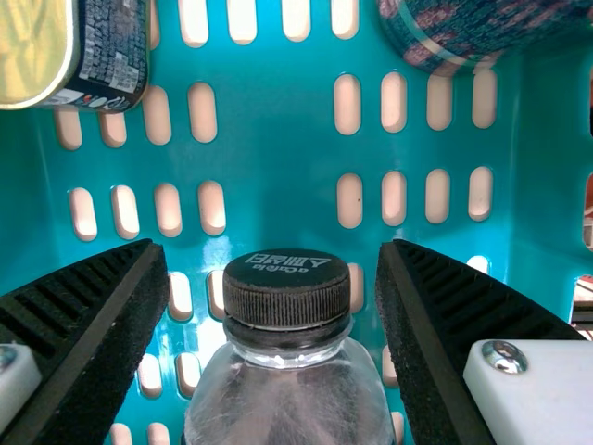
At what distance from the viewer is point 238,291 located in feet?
0.329

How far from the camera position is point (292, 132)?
14.0 centimetres

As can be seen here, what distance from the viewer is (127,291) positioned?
0.302 feet

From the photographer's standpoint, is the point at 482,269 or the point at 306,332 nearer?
the point at 306,332

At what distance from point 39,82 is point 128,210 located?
6.5cm

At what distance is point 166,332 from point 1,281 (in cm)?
6.3

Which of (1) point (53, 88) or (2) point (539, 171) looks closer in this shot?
(1) point (53, 88)

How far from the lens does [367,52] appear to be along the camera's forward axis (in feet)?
0.440

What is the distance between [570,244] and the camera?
12.2 cm

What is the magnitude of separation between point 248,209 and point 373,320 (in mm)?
72

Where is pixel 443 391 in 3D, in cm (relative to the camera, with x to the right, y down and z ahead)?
(2.7, 3.2, 6.5)

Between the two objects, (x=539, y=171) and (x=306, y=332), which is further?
(x=539, y=171)

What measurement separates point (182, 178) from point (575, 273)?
14.5 cm

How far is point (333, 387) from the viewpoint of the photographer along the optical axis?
102mm

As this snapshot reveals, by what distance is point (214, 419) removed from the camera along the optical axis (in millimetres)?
99

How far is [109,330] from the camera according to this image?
8.0 centimetres

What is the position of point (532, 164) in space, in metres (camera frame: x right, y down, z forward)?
(0.089, -0.020, 0.135)
